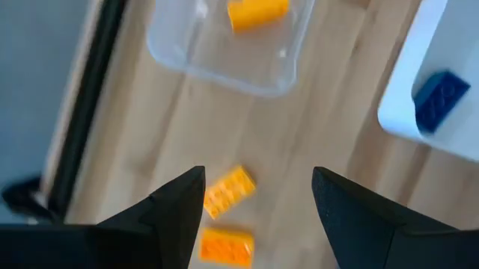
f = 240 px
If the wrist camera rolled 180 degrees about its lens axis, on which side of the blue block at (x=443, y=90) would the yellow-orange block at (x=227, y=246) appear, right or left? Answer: Right
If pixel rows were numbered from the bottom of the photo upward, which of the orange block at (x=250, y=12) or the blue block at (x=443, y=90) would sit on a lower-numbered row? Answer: The blue block
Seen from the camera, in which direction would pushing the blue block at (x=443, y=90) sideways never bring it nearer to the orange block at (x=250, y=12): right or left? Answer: Right
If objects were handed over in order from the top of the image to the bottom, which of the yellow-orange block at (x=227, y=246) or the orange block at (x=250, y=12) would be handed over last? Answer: The yellow-orange block
